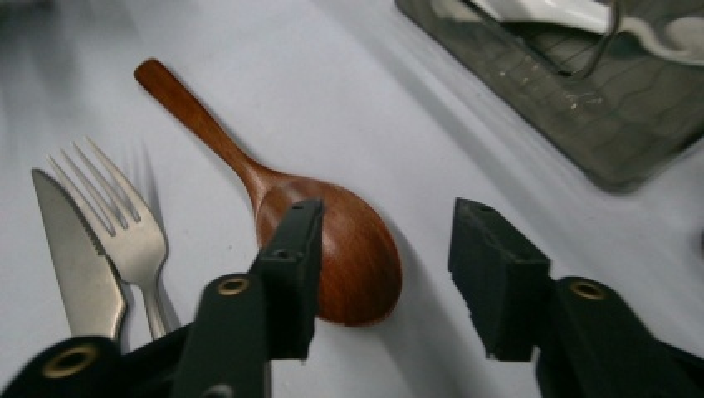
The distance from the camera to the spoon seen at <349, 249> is 104 mm.
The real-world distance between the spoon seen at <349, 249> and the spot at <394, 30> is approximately 132 mm.
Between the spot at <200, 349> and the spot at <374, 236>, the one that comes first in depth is the spot at <200, 349>.
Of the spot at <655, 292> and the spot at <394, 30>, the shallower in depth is the spot at <655, 292>.
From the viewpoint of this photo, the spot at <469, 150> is 148 mm away.
